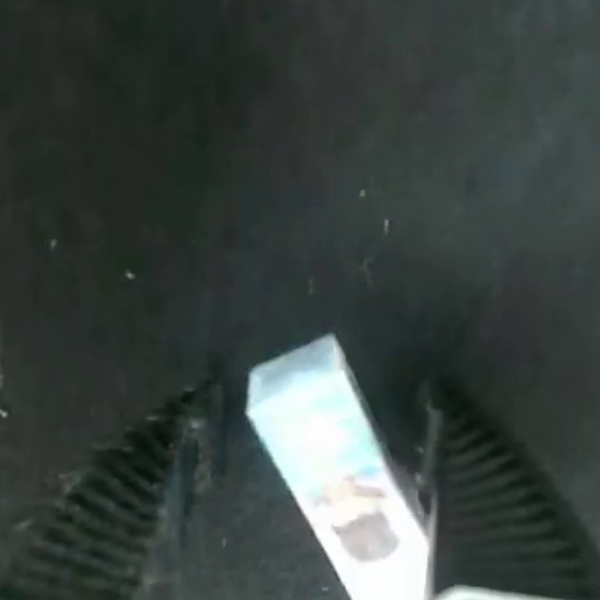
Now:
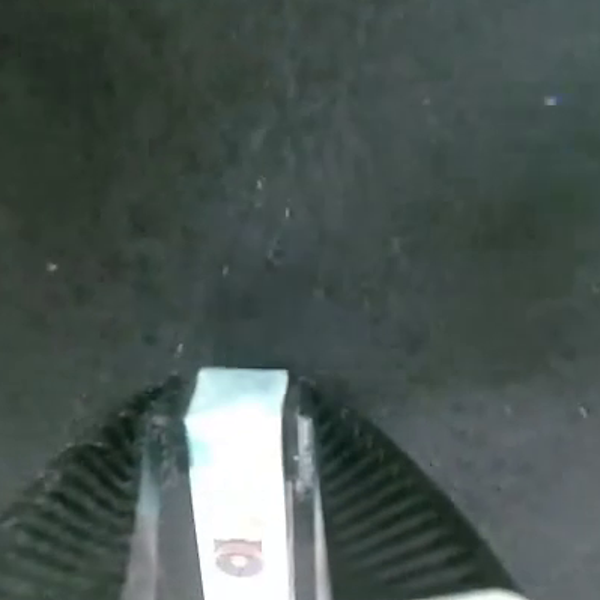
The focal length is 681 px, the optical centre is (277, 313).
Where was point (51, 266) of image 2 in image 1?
[129, 275]
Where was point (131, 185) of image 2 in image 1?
[230, 188]
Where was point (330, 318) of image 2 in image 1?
[413, 340]
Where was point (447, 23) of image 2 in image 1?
[568, 38]
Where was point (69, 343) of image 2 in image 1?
[130, 363]
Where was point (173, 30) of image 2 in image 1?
[302, 30]
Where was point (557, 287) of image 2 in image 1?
out of view
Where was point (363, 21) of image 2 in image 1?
[489, 32]
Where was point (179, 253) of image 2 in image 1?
[267, 264]
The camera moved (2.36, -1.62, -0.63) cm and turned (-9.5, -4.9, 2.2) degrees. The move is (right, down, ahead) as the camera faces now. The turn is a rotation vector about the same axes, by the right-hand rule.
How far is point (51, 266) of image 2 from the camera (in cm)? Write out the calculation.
Same point in image 1: (129, 275)
Lens distortion: small
Corrected for the turn = (129, 275) rotated by (9.5, 4.9, -2.2) degrees = (183, 166)
Shift in x = 183 - 51 = 132 px
Pixels from centre = 183 - 277 = -94 px
Depth = (focal length * move right - pixels from centre * move ahead) / shift = (681 * 2.36 - (-94) * (-0.63)) / 132 = (1607.16 - 59.22) / 132 = 1547.94 / 132 = 11.7 cm
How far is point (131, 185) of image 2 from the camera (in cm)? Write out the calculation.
Same point in image 1: (230, 188)
Lens distortion: small
Corrected for the turn = (230, 188) rotated by (9.5, 4.9, -2.2) degrees = (280, 68)
Shift in x = 280 - 131 = 149 px
Pixels from centre = 280 - 277 = 3 px
Depth = (focal length * move right - pixels from centre * move ahead) / shift = (681 * 2.36 - 3 * (-0.63)) / 149 = (1607.16 - (-1.89)) / 149 = 1609.05 / 149 = 10.8 cm
